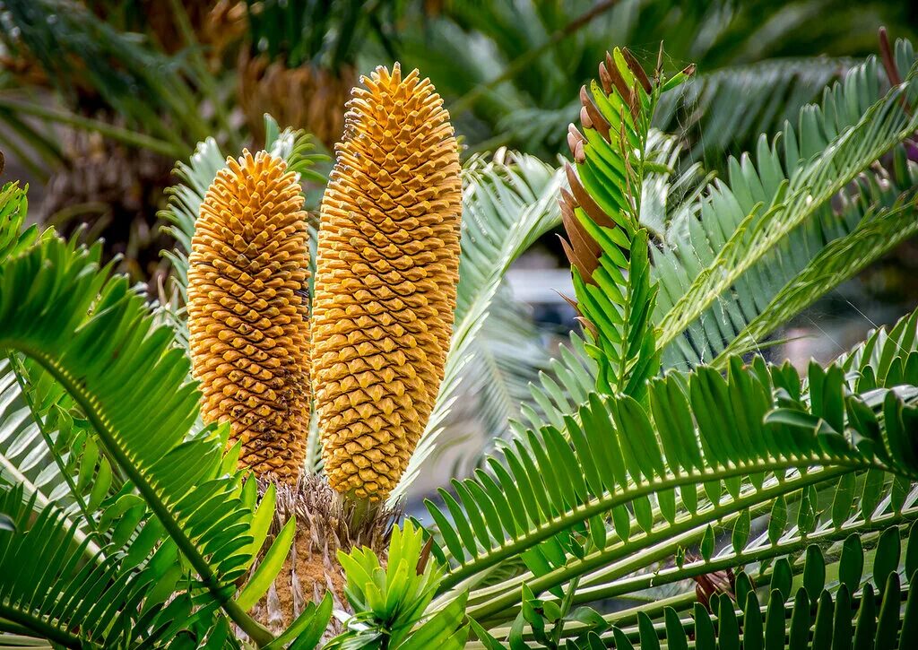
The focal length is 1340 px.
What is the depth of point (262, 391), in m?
1.272
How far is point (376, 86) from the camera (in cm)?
123.8
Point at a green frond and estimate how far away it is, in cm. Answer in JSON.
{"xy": [613, 222], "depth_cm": 118.9}
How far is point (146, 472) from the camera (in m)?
1.029
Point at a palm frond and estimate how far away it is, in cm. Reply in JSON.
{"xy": [483, 268], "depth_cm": 168.8}
